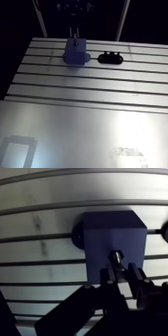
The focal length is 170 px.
3D dist pixel (34,261) to the blue block at pixel (103,239) ... 16 centimetres
deeper object, pixel (34,261) vs the blue block at pixel (103,239) ... pixel (34,261)
sensor-to-pixel (15,185) distance ... 23 centimetres
d_depth(pixel (14,304), pixel (30,212)) ... 11 centimetres
estimated depth of pixel (79,191) ... 24 centimetres
